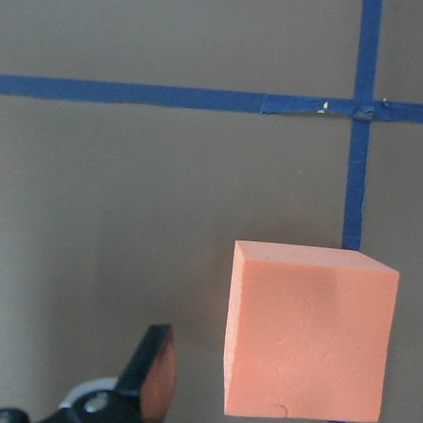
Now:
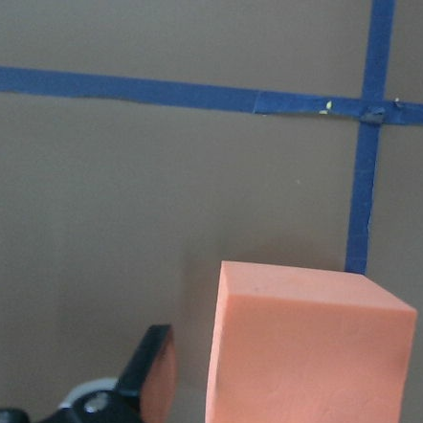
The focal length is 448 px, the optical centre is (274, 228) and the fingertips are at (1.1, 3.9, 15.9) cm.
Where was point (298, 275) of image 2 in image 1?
[301, 249]
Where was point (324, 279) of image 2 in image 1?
[323, 253]
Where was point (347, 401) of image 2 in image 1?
[343, 347]
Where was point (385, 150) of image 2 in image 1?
[375, 144]
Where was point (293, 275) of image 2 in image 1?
[297, 249]
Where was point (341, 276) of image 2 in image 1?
[338, 251]
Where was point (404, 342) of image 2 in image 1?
[389, 298]
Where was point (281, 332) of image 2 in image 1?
[288, 290]
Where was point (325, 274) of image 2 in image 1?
[324, 249]
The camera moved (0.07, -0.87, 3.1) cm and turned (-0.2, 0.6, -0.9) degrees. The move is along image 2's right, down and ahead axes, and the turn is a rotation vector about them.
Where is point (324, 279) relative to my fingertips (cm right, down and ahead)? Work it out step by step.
Match in image 1: (323, 253)
Lens distortion: small
Without the rotation = (323, 253) rotated by (0.2, -0.6, 0.9) degrees = (318, 252)
Shift in y = 252 − 279 = -27 px
Pixels from centre = 252 − 228 = 24 px
Depth = (focal length × move down − pixels from centre × move ahead) ÷ shift = (448 × (-0.87) − 24 × 3.1) ÷ (-27) = (-389.76 − 74.4) ÷ (-27) = -464.16 ÷ (-27) = 17.2 cm
Right of the camera = (x − centre x) × depth ÷ focal length = (324 − 274) × 17.2 ÷ 448 = 1.9 cm
Down from the camera = (y − centre y) × depth ÷ focal length = (279 − 228) × 17.2 ÷ 448 = 2.0 cm
From the fingertips = (right, down, depth) − fingertips = (1.9, 2.0, 17.2) − (1.1, 3.9, 15.9) = (0.8, -1.9, 1.3) cm
Is that point where the fingertips would close? no
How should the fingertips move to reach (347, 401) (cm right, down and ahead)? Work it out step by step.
Match in image 1: (343, 347)
Lens distortion: small
Without the rotation = (343, 347) rotated by (0.2, -0.6, 0.9) degrees = (336, 346)
Shift in y = 346 − 401 = -55 px
Pixels from centre = 346 − 228 = 118 px
Depth = (focal length × move down − pixels from centre × move ahead) ÷ shift = (448 × (-0.87) − 118 × 3.1) ÷ (-55) = (-389.76 − 365.8) ÷ (-55) = -755.56 ÷ (-55) = 13.7 cm
Right of the camera = (x − centre x) × depth ÷ focal length = (347 − 274) × 13.7 ÷ 448 = 2.2 cm
Down from the camera = (y − centre y) × depth ÷ focal length = (401 − 228) × 13.7 ÷ 448 = 5.3 cm
From the fingertips = (right, down, depth) − fingertips = (2.2, 5.3, 13.7) − (1.1, 3.9, 15.9) = (1.1, 1.4, -2.2) cm
Is that point where the fingertips would close? yes
